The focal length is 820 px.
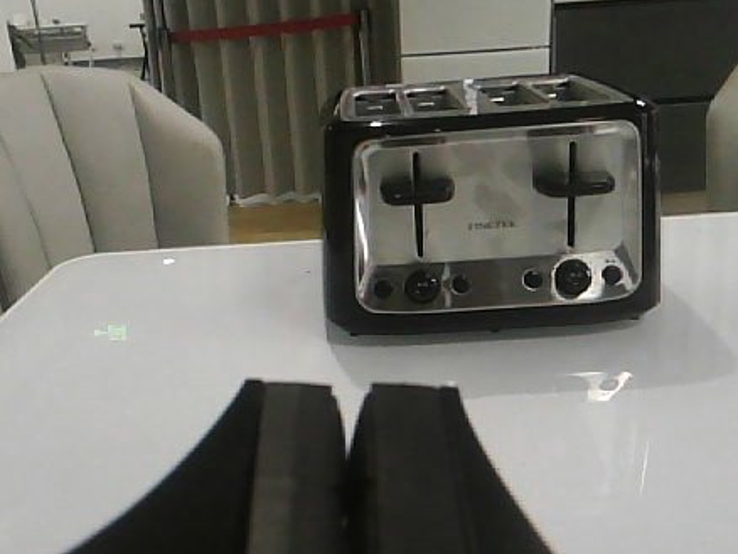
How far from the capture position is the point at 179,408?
22.54 inches

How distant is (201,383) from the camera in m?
0.61

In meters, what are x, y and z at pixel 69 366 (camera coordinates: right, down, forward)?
(-0.235, 0.070, 0.649)

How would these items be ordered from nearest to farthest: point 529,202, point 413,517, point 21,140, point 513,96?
point 413,517 < point 529,202 < point 513,96 < point 21,140

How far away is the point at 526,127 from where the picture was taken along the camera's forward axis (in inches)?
23.49

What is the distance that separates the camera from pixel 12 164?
146.3 cm

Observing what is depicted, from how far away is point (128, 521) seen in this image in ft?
0.27

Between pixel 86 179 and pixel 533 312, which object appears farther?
pixel 86 179

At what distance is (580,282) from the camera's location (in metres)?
0.63

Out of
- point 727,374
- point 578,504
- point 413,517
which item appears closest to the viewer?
point 413,517

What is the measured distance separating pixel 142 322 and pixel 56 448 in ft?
0.67

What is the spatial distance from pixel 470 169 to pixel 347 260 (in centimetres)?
11.5

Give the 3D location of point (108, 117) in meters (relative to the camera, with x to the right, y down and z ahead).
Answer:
(-0.503, -0.310, 1.585)

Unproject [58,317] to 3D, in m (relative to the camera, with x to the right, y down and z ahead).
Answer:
(-0.282, 0.037, 0.749)

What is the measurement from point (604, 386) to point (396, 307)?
0.16 meters

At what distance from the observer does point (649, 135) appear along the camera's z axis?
60.3 centimetres

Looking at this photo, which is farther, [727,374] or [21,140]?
[21,140]

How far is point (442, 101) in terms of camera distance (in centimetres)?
70.0

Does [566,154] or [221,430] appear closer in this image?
[221,430]

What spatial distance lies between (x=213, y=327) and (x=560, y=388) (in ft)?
0.98

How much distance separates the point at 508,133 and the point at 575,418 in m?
0.21

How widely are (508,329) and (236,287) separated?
277mm

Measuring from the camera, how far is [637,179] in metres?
0.61
